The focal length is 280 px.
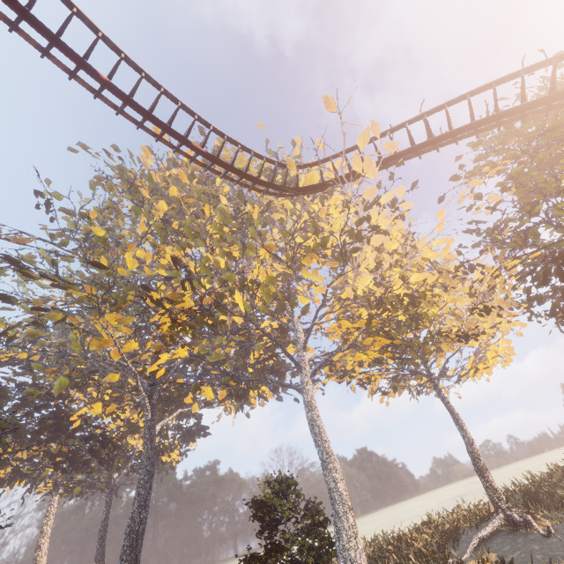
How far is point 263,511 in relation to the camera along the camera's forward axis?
1506 centimetres

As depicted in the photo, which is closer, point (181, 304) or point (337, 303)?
point (181, 304)

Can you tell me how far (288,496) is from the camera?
14719 mm

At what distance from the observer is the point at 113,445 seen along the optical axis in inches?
1053

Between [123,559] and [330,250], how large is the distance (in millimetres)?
29271

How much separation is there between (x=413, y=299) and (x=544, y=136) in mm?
11019

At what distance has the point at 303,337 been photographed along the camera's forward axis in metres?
22.0

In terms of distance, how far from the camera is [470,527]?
17.4 metres

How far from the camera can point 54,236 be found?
1677cm

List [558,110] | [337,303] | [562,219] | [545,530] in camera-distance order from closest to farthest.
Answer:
1. [562,219]
2. [558,110]
3. [545,530]
4. [337,303]

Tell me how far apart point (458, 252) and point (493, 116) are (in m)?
8.74

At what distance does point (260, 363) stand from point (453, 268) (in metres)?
19.5

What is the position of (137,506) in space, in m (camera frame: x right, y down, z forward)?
(-9.18, 14.29, 17.97)

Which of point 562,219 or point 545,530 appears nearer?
point 562,219

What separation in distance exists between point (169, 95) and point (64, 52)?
3.87 meters

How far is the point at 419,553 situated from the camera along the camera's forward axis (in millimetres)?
16250

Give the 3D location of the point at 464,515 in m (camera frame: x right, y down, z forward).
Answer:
(12.15, 15.54, 18.73)

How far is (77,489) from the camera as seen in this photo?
1105 inches

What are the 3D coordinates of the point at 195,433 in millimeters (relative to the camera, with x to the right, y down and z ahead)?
(-10514, 18306, 34156)

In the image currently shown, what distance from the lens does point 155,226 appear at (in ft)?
53.4

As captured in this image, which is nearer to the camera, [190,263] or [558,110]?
[558,110]

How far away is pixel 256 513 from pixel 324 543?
3755mm

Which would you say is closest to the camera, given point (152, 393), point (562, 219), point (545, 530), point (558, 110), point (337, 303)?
point (562, 219)
